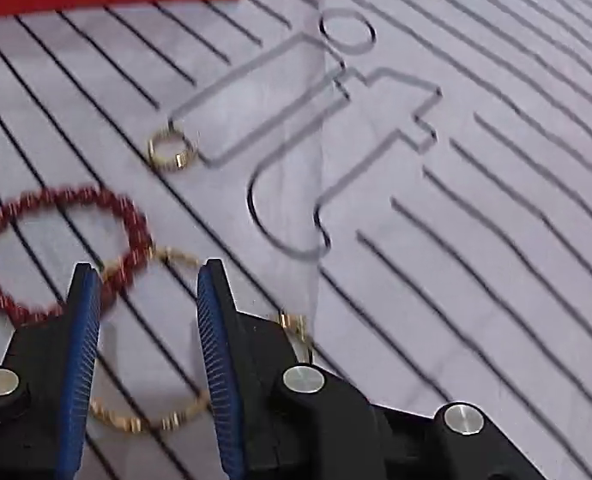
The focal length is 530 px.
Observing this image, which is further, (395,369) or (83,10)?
(83,10)

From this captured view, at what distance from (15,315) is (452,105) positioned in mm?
187

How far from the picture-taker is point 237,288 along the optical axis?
176 mm

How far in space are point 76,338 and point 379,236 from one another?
0.12 m

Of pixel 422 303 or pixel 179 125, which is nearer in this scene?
pixel 422 303

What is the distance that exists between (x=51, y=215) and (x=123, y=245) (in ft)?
0.10

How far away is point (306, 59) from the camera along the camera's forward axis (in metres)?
0.22

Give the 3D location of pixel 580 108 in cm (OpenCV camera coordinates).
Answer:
(13.4, -5.1, 21.5)

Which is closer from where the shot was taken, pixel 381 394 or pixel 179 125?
pixel 381 394

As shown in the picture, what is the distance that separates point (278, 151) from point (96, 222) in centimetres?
7.3

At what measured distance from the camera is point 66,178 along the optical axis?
18.9cm

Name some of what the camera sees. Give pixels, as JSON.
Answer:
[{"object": "thin gold chain bracelet", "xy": [143, 425]}]

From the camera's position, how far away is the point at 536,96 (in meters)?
0.22

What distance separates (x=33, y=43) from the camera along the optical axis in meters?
0.22

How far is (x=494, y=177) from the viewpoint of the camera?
198mm

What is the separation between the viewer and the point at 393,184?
0.20 meters

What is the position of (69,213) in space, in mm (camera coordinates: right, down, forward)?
(-83, -9, 183)

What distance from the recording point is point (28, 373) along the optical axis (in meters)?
0.08
